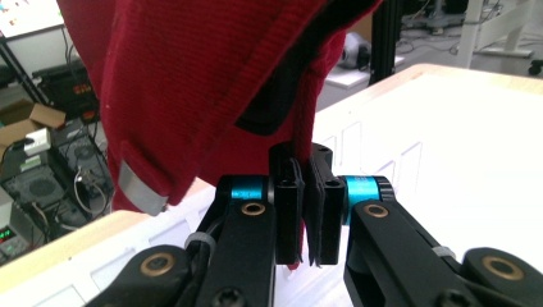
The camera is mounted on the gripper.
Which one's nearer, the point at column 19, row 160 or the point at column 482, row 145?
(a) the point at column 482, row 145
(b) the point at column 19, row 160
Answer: (a)
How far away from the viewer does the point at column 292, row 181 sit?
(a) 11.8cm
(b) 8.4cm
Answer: (b)
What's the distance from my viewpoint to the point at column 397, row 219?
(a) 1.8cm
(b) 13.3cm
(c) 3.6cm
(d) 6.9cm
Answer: (d)
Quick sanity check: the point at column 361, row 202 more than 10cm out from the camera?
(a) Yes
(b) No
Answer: (b)
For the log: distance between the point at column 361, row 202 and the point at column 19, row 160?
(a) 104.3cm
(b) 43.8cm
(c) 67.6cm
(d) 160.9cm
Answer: (d)
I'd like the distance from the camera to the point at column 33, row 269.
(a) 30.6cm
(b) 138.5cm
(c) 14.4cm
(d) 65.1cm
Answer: (a)
